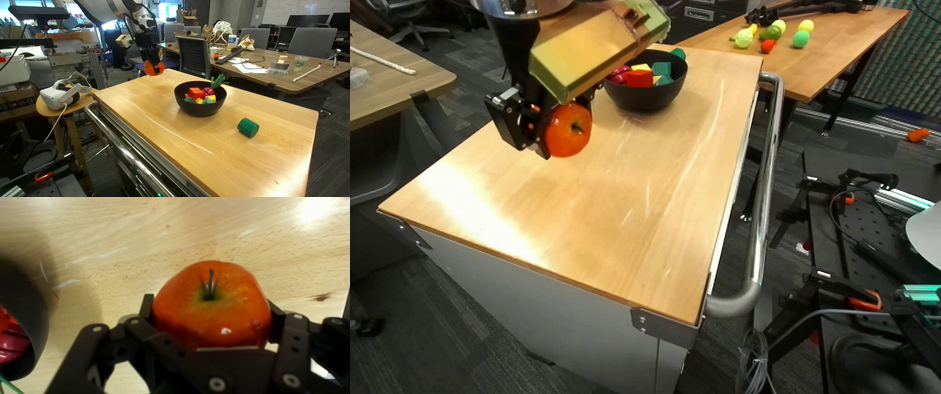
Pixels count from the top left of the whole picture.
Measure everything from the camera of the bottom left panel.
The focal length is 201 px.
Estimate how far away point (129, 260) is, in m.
0.234
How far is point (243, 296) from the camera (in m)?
0.122
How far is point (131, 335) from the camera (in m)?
0.104
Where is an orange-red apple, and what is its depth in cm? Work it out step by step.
Position in the image: (210, 306)
Endpoints: (152, 305), (268, 303)
Apparent size = √((268 − 152)² + (305 − 303)²) = 116 px
Physical size ≈ 7.3 cm
Depth = focal length × physical size ÷ apparent size = 201 × 7.3 ÷ 116 = 12.6 cm
